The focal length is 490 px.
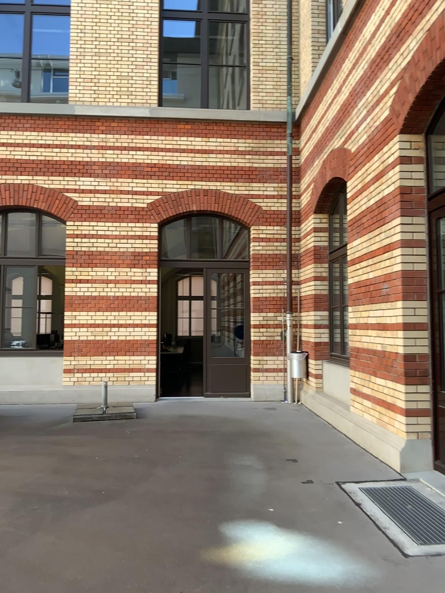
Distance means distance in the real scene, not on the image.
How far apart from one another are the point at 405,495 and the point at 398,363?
52.1 inches

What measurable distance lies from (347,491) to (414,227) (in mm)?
2422

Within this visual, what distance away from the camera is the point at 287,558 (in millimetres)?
2869

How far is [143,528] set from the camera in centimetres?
332

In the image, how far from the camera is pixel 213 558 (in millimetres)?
2893

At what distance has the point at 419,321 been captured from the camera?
451 centimetres

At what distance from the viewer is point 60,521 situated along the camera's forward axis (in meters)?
3.44

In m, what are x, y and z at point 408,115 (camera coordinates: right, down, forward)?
(1.72, -1.67, 4.61)

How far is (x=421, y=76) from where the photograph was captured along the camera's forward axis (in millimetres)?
4211

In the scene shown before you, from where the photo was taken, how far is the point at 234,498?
152 inches

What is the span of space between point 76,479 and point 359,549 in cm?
247

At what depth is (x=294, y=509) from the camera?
360 cm

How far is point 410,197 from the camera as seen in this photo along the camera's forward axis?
4.66 meters

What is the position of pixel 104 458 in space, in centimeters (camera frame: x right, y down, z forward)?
(-118, 162, 490)

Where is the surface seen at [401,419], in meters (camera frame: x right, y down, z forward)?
(1.71, 1.20, 4.75)
